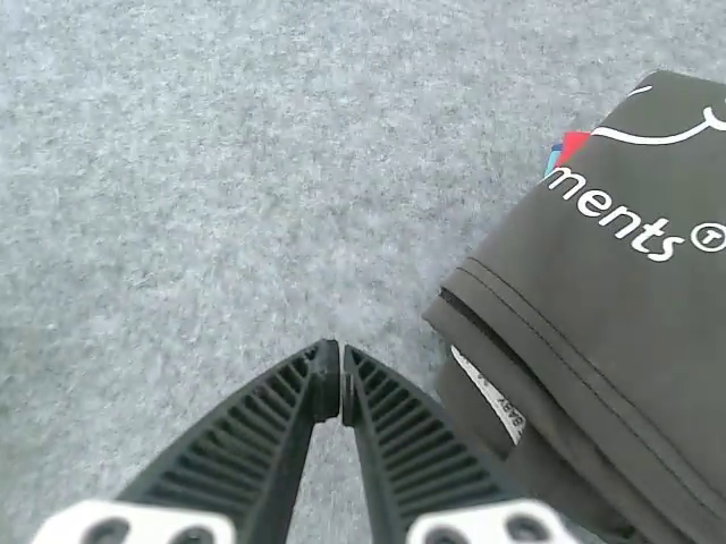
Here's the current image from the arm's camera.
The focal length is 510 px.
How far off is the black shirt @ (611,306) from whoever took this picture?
7.2 inches
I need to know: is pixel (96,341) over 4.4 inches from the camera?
Yes
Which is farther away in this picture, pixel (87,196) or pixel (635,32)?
Pixel (635,32)
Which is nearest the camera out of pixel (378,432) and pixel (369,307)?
Pixel (378,432)
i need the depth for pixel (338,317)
10.1 inches
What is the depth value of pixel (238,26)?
12.9 inches
